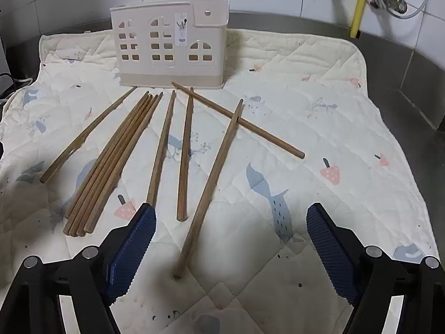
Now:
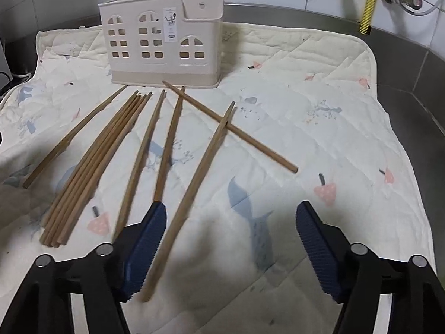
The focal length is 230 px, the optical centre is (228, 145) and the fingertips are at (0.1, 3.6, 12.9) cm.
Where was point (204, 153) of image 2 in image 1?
[221, 143]
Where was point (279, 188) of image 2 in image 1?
[289, 171]
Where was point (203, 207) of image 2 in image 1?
[225, 189]
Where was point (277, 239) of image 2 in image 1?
[295, 213]
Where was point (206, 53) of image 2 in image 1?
[214, 56]
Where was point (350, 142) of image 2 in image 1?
[347, 133]
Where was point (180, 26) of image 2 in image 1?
[190, 31]
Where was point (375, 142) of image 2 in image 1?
[369, 132]
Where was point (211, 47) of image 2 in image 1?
[218, 51]
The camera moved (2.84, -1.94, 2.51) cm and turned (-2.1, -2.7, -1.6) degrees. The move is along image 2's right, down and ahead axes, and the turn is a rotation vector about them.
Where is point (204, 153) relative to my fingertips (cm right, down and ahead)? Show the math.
Same point in image 1: (221, 143)
Lens distortion: small
Without the rotation = (221, 143) rotated by (2.1, 2.7, 1.6) degrees = (232, 135)
Shift in x = 232 − 204 = 28 px
Pixels from centre = 232 − 228 = 4 px
Depth = (focal length × move right − pixels from centre × move ahead) / shift = (230 × 2.84 − 4 × 2.51) / 28 = (653.2 − 10.04) / 28 = 643.16 / 28 = 23.0 cm
Right of the camera = (x − centre x) × depth / focal length = (204 − 228) × 23.0 / 230 = -2.4 cm
Down from the camera = (y − centre y) × depth / focal length = (153 − 145) × 23.0 / 230 = 0.8 cm
From the fingertips = (right, down, depth) − fingertips = (-2.4, 0.8, 23.0) − (0.1, 3.6, 12.9) = (-2.5, -2.8, 10.1) cm
Between the fingers? no
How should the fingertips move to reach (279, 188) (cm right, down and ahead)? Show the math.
Same point in image 1: (289, 171)
Lens distortion: small
Without the rotation = (289, 171) rotated by (2.1, 2.7, 1.6) degrees = (300, 165)
Shift in y = 165 − 188 = -23 px
Pixels from centre = 165 − 145 = 20 px
Depth = (focal length × move down − pixels from centre × move ahead) / shift = (230 × (-1.94) − 20 × 2.51) / (-23) = (-446.2 − 50.2) / (-23) = -496.4 / (-23) = 21.6 cm
Right of the camera = (x − centre x) × depth / focal length = (279 − 228) × 21.6 / 230 = 4.8 cm
Down from the camera = (y − centre y) × depth / focal length = (188 − 145) × 21.6 / 230 = 4.0 cm
From the fingertips = (right, down, depth) − fingertips = (4.8, 4.0, 21.6) − (0.1, 3.6, 12.9) = (4.7, 0.4, 8.7) cm
Between the fingers? no
